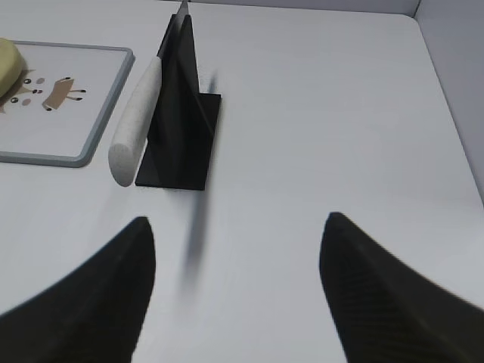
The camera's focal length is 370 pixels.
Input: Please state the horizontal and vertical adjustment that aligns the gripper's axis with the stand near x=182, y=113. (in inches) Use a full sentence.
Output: To center the stand near x=182, y=113 on the tool axis, the gripper moves 2.2 inches to the left and 1.6 inches down.
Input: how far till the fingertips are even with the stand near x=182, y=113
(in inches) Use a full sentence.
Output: The gripper's remaining advance to be level with the stand near x=182, y=113 is 11.5 inches.
